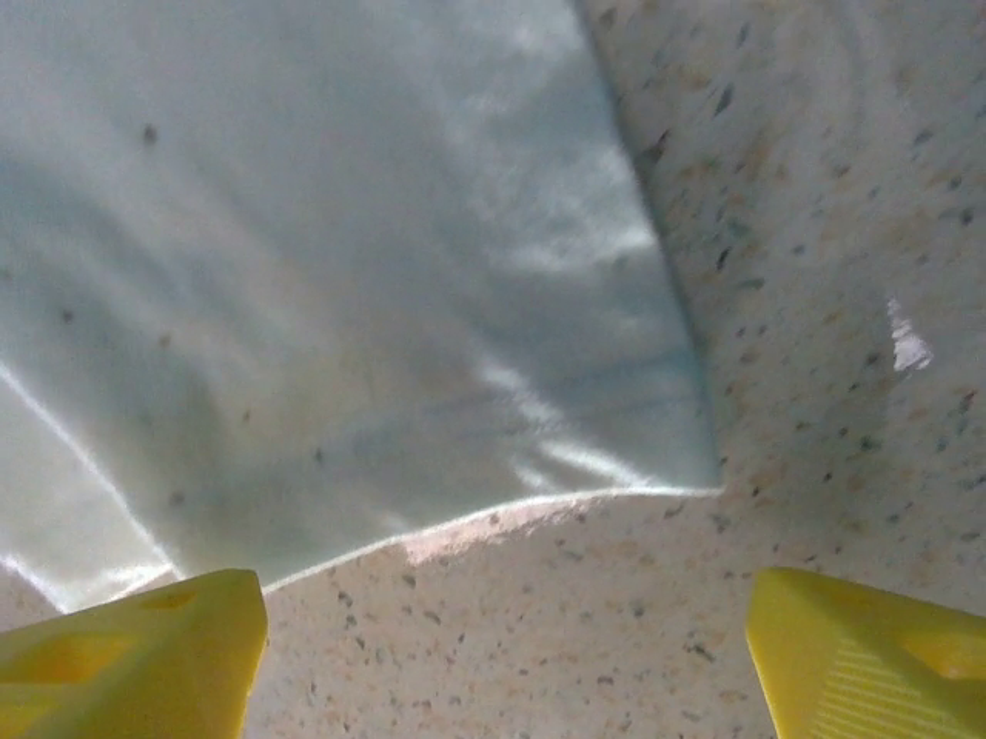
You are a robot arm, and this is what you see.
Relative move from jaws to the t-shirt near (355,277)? Left: 1.0 inches, up: 1.7 inches and forward: 1.2 inches.
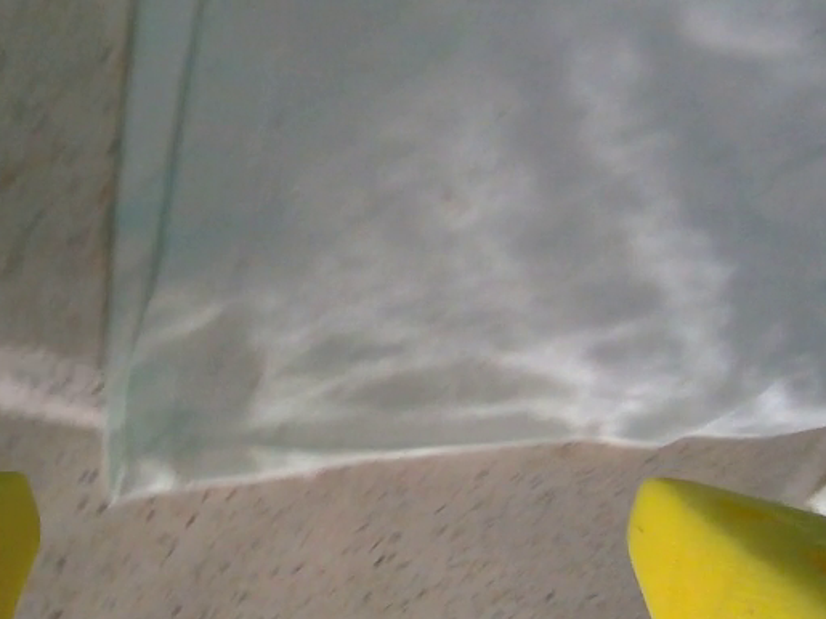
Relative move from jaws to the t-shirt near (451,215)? Right: 1.3 inches, up: 0.3 inches and forward: 4.0 inches.
